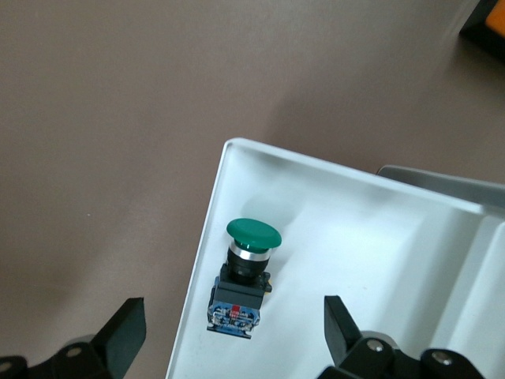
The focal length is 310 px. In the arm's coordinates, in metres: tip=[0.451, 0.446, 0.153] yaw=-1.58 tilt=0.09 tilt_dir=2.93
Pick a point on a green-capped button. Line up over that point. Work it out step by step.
Green-capped button: pixel (255, 236)
Where the gripper would land: (238, 270)
Error right in the image ~ 0.012 m
Error up in the image ~ 0.022 m
Image right, in the arm's axes = (cos(yaw), sin(yaw)) = (cos(-1.58), sin(-1.58)) = (-0.009, -1.000)
Image up, in the arm's axes = (-sin(yaw), cos(yaw)) = (1.000, -0.009)
Move = error right * image right + error up * image up = 0.012 * (-0.009, -1.000) + 0.022 * (1.000, -0.009) = (0.022, -0.012) m
Target = tip + move = (0.451, 0.446) + (0.022, -0.012) = (0.473, 0.434) m
Distance to move = sqrt(0.022**2 + (-0.012)**2) = 0.025 m
Lined up before the move (within 0.02 m)? 0.025 >= 0.02, so no
